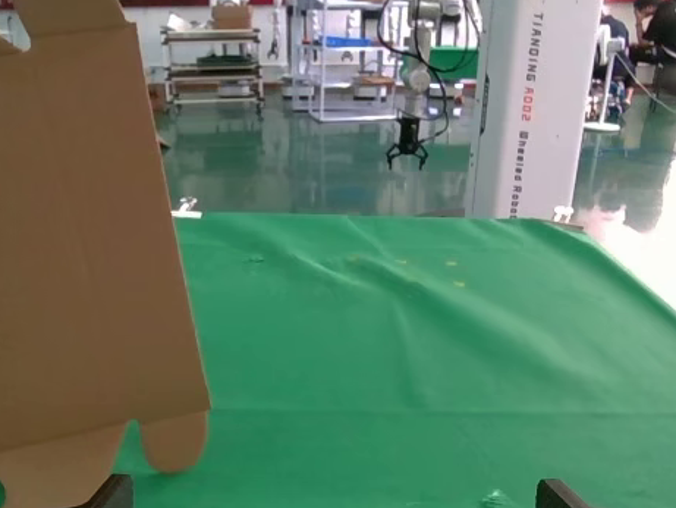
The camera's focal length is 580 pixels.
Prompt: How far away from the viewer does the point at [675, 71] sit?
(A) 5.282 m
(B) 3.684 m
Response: A

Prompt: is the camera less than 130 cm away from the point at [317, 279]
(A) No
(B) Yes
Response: B

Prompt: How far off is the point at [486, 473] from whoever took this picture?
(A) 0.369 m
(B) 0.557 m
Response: A

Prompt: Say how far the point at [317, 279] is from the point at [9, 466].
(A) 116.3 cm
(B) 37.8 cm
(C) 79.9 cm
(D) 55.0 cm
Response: B

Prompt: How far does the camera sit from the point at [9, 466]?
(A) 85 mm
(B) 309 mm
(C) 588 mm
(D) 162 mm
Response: B

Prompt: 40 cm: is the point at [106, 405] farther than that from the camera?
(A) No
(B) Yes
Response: A

